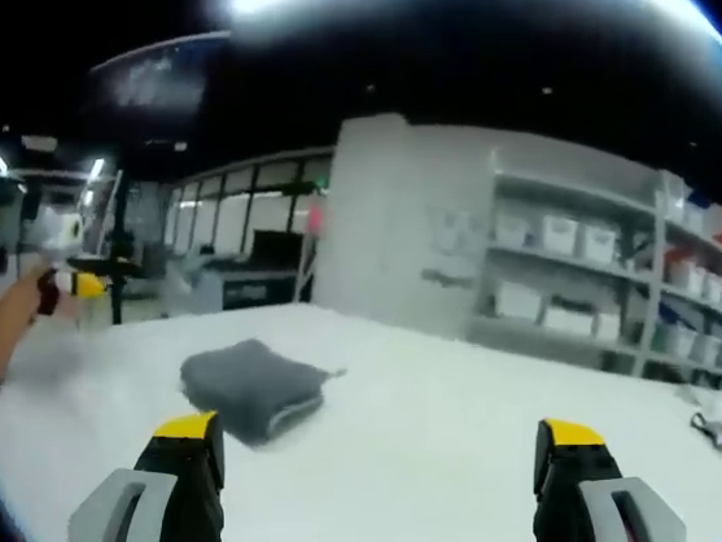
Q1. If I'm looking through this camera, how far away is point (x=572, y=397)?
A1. The distance between the lens and point (x=572, y=397) is 1.5ft.

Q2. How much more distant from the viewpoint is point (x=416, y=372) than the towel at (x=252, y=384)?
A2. Point (x=416, y=372) is more remote from the camera than the towel at (x=252, y=384) by 0.9ft.

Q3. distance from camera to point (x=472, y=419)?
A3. The range from the camera to point (x=472, y=419) is 1.3ft.

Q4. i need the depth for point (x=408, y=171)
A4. Point (x=408, y=171) lies at roughly 8.9ft from the camera.

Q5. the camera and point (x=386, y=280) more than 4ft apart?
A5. Yes.

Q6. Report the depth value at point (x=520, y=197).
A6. Point (x=520, y=197) is at a depth of 7.1ft.

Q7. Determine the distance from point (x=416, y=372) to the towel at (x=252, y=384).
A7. The distance from point (x=416, y=372) to the towel at (x=252, y=384) is 1.3ft.

